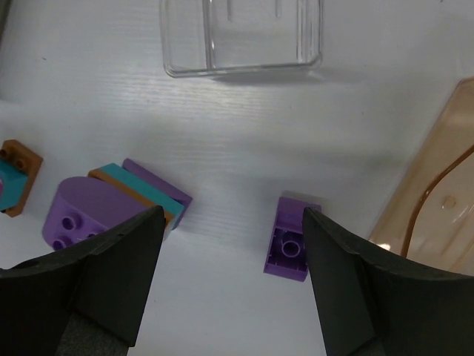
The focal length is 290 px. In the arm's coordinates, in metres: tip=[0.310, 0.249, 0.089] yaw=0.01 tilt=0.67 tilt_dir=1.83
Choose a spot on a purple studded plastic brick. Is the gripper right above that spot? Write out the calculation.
Purple studded plastic brick: at (87, 207)
Going straight down, the gripper lands at: (255, 179)
Gap right in the picture ≈ -0.080 m
Gap up in the picture ≈ 0.000 m
Picture right, in the arm's axes = (cos(yaw), sin(yaw)) = (cos(0.01), sin(0.01)) = (1.000, 0.010)
Picture up, in the arm's axes = (-sin(yaw), cos(yaw)) = (-0.010, 1.000)
Move = gap right * picture right + gap up * picture up = -0.080 * (1.000, 0.010) + 0.000 * (-0.010, 1.000) = (-0.080, -0.001) m
Target = tip + move = (0.310, 0.249) + (-0.080, -0.001) = (0.230, 0.248) m
Length of the move = sqrt((-0.080)^2 + (-0.001)^2) = 0.080 m
Lined up (within 0.02 m)? 0.080 >= 0.02, so no
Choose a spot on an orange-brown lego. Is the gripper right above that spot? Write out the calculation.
Orange-brown lego: at (13, 152)
Going straight down, the gripper lands at: (255, 179)
Gap right in the picture ≈ -0.202 m
Gap up in the picture ≈ 0.016 m
Picture right, in the arm's axes = (cos(yaw), sin(yaw)) = (cos(0.01), sin(0.01)) = (1.000, 0.010)
Picture up, in the arm's axes = (-sin(yaw), cos(yaw)) = (-0.010, 1.000)
Move = gap right * picture right + gap up * picture up = -0.202 * (1.000, 0.010) + 0.016 * (-0.010, 1.000) = (-0.202, 0.014) m
Target = tip + move = (0.310, 0.249) + (-0.202, 0.014) = (0.108, 0.263) m
Length of the move = sqrt((-0.202)^2 + 0.014^2) = 0.202 m
Lined up (within 0.02 m)? 0.202 >= 0.02, so no
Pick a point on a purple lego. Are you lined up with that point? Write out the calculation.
Purple lego: at (285, 262)
Going straight down, the gripper lands at: (255, 179)
Gap right in the picture ≈ 0.026 m
Gap up in the picture ≈ -0.058 m
Picture right, in the arm's axes = (cos(yaw), sin(yaw)) = (cos(0.01), sin(0.01)) = (1.000, 0.010)
Picture up, in the arm's axes = (-sin(yaw), cos(yaw)) = (-0.010, 1.000)
Move = gap right * picture right + gap up * picture up = 0.026 * (1.000, 0.010) + (-0.058) * (-0.010, 1.000) = (0.027, -0.058) m
Target = tip + move = (0.310, 0.249) + (0.027, -0.058) = (0.337, 0.191) m
Length of the move = sqrt(0.027^2 + (-0.058)^2) = 0.064 m
Lined up (within 0.02 m)? 0.064 >= 0.02, so no
